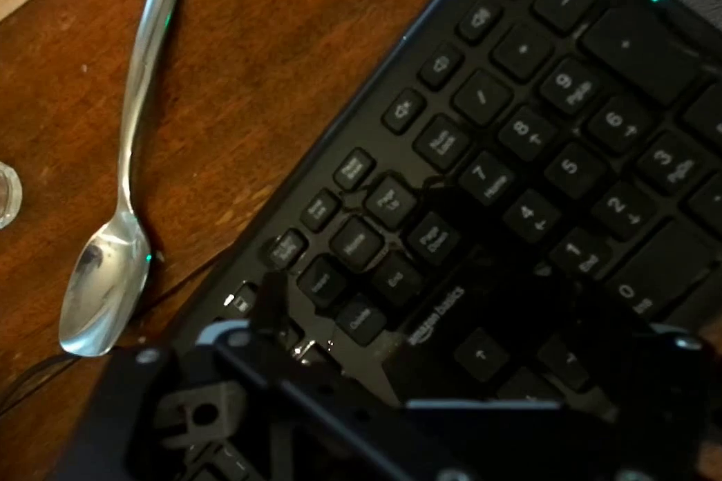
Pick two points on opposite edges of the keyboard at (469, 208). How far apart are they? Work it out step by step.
Physical span ≈ 11.5 cm
Opposite edges: (344, 108), (627, 336)
Apparent span = √((627 - 344)² + (336 - 108)²) = 363 px
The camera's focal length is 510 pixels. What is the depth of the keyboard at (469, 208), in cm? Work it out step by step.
Depth = focal length × physical span / apparent span = 510 × 11.5 / 363 = 16.2 cm
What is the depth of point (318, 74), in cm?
20.7
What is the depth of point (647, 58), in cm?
15.6
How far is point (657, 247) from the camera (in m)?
0.157
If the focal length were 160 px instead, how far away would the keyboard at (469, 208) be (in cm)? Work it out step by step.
Depth = focal length × physical span / apparent span = 160 × 11.5 / 363 = 5.1 cm
